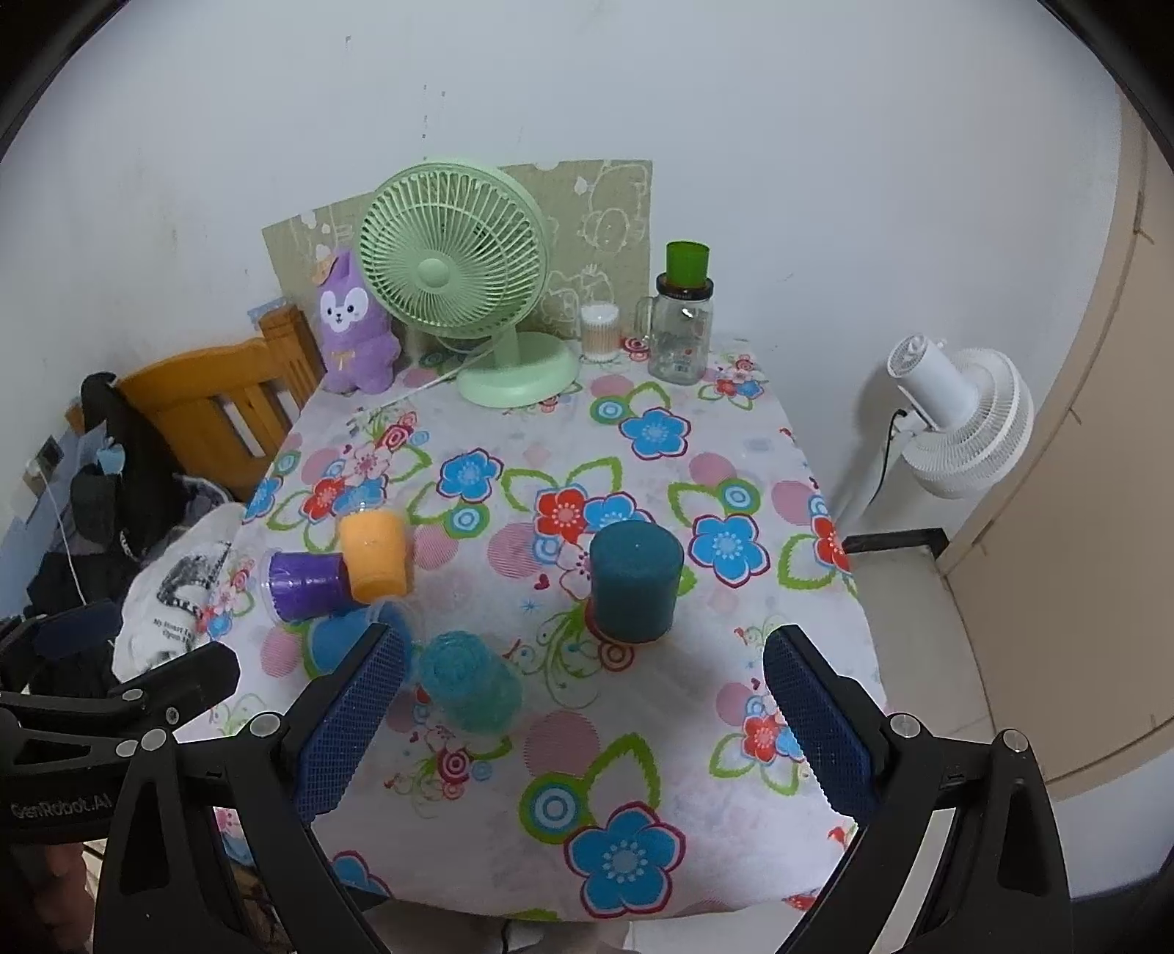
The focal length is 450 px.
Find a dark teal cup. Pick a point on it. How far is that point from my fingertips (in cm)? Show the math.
Where the fingertips would meet: pixel (587, 626), depth ~ 12.9 cm
Dark teal cup: pixel (635, 583), depth ~ 28.6 cm
Forward = object depth - fingertip depth = 28.6 - 12.9 = 15.7 cm
Right of the fingertips ~ 3.2 cm
Down from the fingertips ~ 1.6 cm
Straight-line distance = sqrt(forward**2 + right**2 + down**2) = sqrt(15.7**2 + 3.2**2 + 1.6**2) = 16.1 cm
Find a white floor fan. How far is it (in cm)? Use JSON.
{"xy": [962, 418], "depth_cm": 52.9}
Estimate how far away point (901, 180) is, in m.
0.432
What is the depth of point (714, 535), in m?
0.429
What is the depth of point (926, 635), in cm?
102.6
